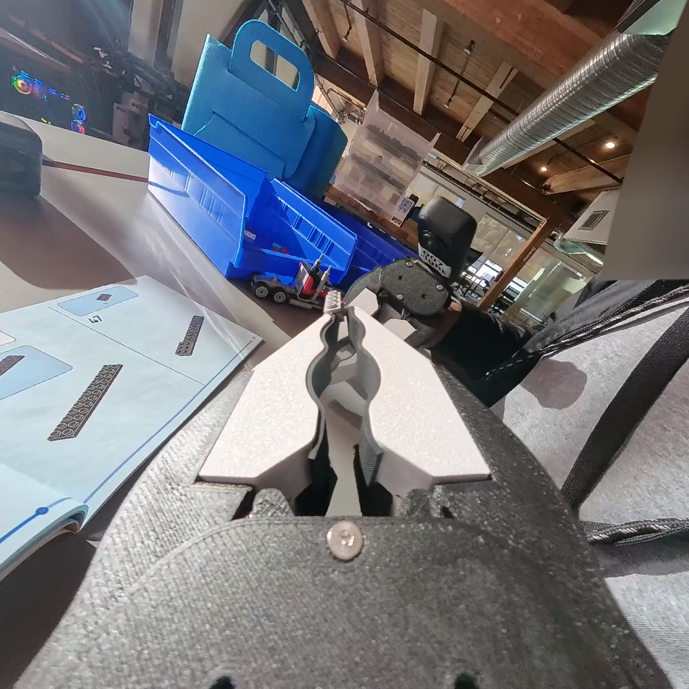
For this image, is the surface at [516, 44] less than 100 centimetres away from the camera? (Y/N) N
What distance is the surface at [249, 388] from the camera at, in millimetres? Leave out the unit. 88
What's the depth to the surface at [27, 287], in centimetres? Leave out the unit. 20.1
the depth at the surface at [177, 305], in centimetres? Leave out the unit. 26.8
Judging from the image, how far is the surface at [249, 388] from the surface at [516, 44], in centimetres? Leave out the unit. 433.7
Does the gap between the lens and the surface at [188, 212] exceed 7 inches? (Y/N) Y
